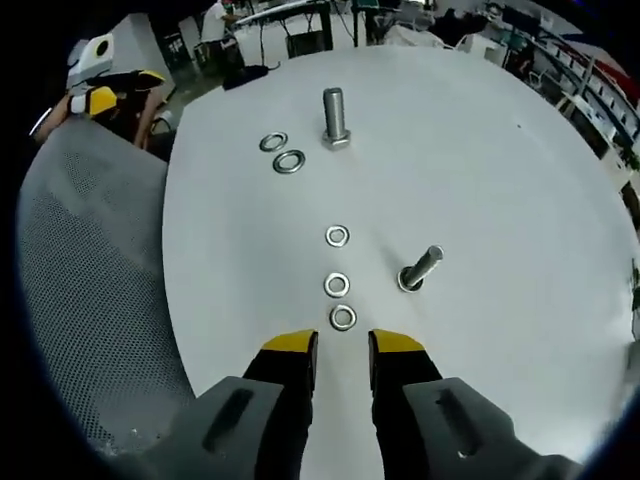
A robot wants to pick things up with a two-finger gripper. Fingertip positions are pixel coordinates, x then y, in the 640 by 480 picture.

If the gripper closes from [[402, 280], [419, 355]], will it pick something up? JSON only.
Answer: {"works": false, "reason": "finger_hits_object"}

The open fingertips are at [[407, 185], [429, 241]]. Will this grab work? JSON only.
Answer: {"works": false, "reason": "misses"}

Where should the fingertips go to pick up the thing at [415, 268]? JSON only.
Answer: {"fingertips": [[399, 254], [439, 285]]}

